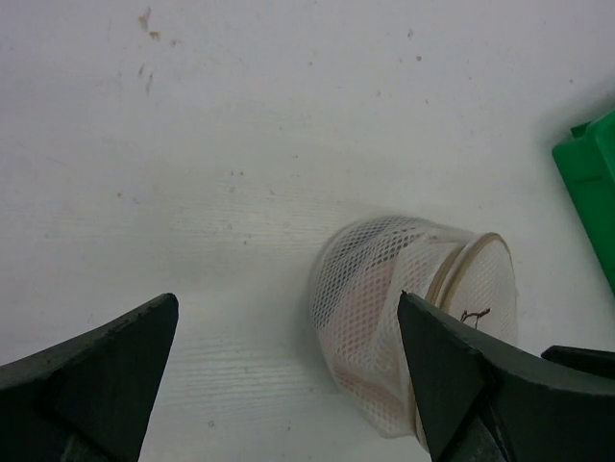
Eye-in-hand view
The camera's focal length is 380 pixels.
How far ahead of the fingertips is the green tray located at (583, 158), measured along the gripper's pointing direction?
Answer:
About 26.8 centimeters.
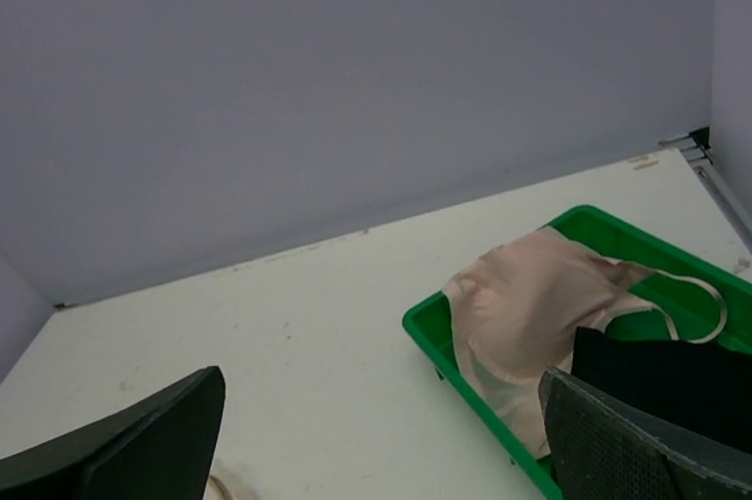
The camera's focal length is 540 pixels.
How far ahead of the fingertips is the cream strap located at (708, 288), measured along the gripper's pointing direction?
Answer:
About 22.0 centimeters.
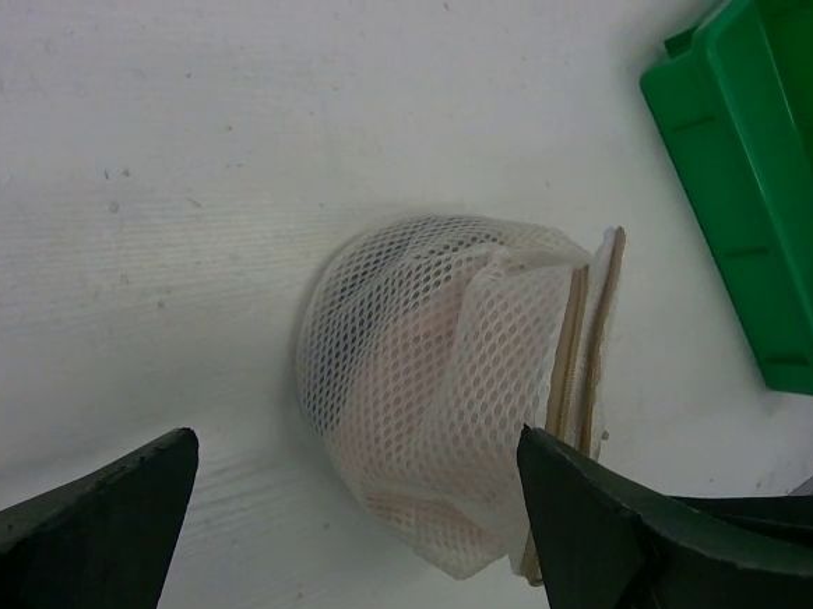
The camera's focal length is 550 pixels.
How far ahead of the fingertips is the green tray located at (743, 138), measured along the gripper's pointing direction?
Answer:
About 29.2 centimeters.
